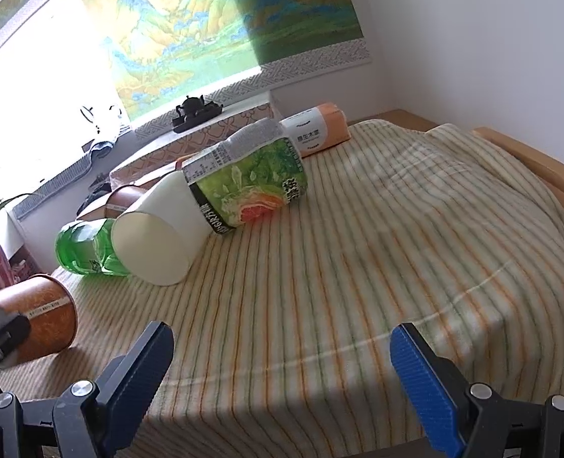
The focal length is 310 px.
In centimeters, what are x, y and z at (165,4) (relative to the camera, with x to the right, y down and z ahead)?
(-65.6, -128.8, 133.8)

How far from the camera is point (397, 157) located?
0.31m

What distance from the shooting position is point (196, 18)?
140.4 cm

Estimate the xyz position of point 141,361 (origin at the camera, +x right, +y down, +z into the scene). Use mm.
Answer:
(-44, 41, 83)

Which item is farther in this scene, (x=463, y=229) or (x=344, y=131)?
(x=344, y=131)

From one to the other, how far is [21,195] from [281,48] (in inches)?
88.67

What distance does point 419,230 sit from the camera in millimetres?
194

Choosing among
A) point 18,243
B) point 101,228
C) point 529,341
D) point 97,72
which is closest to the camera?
point 529,341

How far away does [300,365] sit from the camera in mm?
145

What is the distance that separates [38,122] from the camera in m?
2.06

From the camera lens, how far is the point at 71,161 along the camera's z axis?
1793 mm

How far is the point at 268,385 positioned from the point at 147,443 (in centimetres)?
9.9

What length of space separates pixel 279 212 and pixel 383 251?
12.8 centimetres

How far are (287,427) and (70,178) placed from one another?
7.508ft

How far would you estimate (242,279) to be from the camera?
226mm

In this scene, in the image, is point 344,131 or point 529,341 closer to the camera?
point 529,341

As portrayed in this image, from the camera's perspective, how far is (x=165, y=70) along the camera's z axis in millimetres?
1543

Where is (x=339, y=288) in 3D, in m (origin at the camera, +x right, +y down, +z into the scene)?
(0.035, 0.036, 0.185)

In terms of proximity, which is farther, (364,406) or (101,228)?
(101,228)

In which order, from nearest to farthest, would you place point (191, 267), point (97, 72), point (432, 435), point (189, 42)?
1. point (432, 435)
2. point (191, 267)
3. point (189, 42)
4. point (97, 72)

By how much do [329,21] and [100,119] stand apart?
6.679 feet

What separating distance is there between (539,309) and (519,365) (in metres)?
0.03

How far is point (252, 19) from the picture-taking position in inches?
56.42
